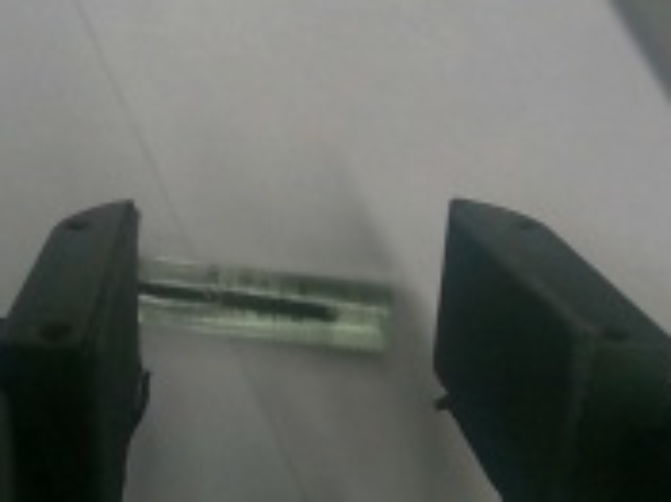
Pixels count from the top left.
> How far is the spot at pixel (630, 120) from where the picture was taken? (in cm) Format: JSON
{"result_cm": 13.6}
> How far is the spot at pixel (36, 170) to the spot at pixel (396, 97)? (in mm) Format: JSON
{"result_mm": 60}
